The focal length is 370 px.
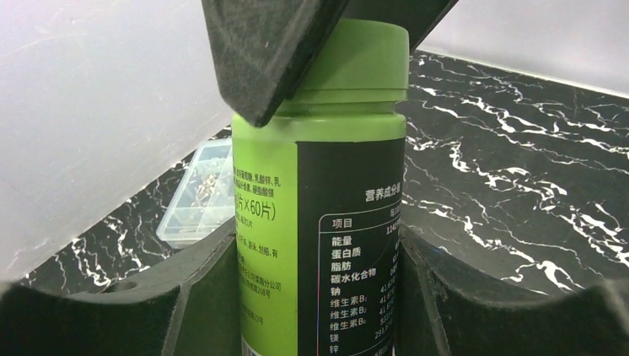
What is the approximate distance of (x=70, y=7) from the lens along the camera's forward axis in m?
0.509

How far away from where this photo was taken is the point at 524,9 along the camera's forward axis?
0.615 meters

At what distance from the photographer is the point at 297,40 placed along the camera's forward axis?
0.218 ft

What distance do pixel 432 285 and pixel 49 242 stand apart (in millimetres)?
715

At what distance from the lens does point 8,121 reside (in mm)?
514

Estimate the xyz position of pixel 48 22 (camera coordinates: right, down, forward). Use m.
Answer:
(-0.362, -0.212, 0.499)

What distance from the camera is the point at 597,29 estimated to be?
0.554m

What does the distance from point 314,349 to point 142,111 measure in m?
0.636

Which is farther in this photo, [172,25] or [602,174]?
[172,25]

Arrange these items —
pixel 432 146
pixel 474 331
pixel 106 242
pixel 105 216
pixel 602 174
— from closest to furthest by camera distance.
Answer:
1. pixel 474 331
2. pixel 602 174
3. pixel 432 146
4. pixel 106 242
5. pixel 105 216

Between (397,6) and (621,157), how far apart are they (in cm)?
50.8

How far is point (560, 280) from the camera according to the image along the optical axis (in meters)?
0.388

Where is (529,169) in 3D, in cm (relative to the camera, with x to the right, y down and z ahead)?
(29.8, -1.1, 49.4)

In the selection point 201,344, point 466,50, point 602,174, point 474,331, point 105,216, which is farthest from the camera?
point 466,50

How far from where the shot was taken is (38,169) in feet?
1.844

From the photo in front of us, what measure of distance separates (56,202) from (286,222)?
654mm

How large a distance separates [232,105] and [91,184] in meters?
0.654

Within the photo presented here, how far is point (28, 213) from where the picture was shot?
0.576m

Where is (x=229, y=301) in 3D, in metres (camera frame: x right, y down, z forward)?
(-0.025, 0.037, 0.110)

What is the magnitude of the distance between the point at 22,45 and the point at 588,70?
0.859 metres

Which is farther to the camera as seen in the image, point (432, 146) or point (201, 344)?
point (432, 146)

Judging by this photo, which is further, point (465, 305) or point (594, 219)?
point (594, 219)

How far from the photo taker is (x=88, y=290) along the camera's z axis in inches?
21.61
